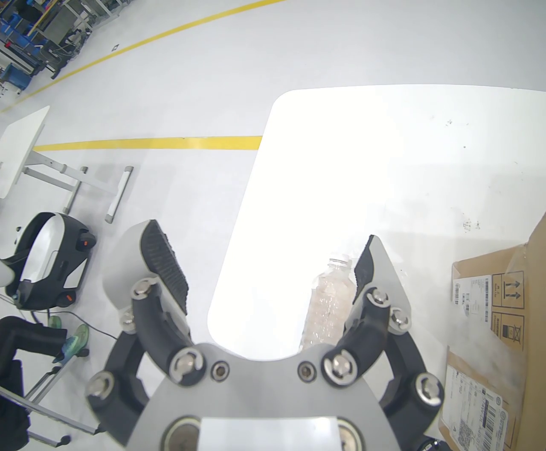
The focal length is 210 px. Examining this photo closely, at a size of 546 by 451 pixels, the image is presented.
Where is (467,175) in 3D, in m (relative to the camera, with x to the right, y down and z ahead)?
(0.338, -0.088, 0.321)

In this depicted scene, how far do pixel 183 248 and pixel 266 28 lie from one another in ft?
6.15

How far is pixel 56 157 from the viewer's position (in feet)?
7.09

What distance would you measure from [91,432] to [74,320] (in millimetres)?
732

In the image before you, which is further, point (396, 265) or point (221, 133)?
point (221, 133)

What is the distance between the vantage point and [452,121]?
0.35 meters

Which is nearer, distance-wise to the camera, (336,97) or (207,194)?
(336,97)

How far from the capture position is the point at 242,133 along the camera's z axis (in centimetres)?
131.6

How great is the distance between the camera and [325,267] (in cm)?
36.6

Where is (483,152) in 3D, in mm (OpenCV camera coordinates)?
(370, -128, 318)

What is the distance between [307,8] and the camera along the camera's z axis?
60.07 inches

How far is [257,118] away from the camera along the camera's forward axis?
131.3cm

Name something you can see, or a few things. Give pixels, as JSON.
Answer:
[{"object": "clear plastic bottle", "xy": [326, 299]}]

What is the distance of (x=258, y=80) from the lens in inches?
55.91

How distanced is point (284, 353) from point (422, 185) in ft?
1.24

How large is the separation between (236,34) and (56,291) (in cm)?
247.5

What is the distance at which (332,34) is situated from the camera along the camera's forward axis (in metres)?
1.35

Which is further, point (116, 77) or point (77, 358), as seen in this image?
point (116, 77)
